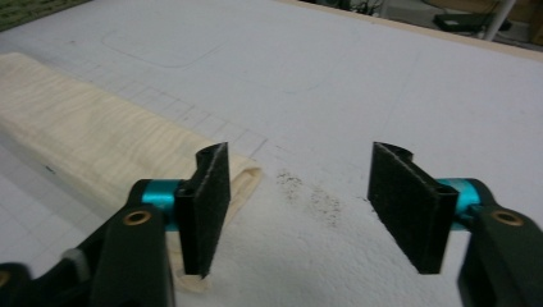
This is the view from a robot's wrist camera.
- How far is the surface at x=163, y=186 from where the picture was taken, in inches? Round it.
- About 3 inches.
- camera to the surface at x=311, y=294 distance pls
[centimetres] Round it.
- The depth is 14 centimetres.
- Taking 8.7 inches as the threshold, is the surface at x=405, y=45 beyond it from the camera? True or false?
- True
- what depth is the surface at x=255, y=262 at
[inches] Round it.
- 6 inches.
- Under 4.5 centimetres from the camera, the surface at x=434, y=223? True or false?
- False
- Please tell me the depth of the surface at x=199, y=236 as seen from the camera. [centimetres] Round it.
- Roughly 7 centimetres.
